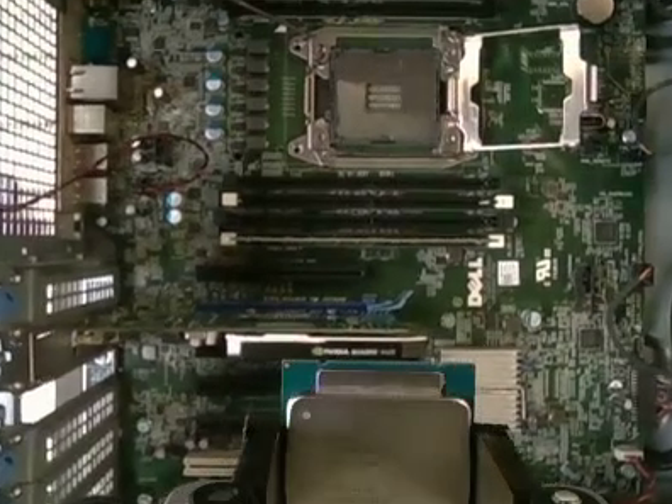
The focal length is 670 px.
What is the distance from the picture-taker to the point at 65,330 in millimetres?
288

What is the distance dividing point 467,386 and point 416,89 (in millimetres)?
233

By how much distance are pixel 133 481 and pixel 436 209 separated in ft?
0.729

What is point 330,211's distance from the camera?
14.26 inches

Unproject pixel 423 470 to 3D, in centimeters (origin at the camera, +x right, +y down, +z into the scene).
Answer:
(2.0, 5.1, 15.8)

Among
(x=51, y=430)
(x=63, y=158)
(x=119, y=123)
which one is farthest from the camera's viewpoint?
(x=119, y=123)

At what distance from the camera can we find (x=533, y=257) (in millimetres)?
369

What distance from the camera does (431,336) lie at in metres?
0.367

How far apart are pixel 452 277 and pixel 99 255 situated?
7.42 inches

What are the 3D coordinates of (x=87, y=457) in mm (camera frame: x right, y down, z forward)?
(-117, 97, 314)

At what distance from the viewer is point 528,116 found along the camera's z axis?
36.7 cm

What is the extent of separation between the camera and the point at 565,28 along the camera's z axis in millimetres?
334

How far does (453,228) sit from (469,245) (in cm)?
1.2

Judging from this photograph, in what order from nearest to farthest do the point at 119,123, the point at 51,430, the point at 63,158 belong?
1. the point at 51,430
2. the point at 63,158
3. the point at 119,123

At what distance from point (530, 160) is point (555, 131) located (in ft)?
0.069

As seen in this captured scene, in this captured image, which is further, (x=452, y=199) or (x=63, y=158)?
(x=452, y=199)

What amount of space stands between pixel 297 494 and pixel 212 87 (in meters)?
0.249

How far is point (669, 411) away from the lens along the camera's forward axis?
1.202ft

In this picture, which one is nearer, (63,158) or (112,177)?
(63,158)

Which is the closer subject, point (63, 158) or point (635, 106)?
point (63, 158)

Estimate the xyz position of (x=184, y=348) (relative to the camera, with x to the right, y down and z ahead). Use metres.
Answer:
(-0.083, 0.053, 0.365)

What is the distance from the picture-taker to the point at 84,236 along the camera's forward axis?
342 millimetres

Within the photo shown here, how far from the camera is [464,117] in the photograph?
0.357m
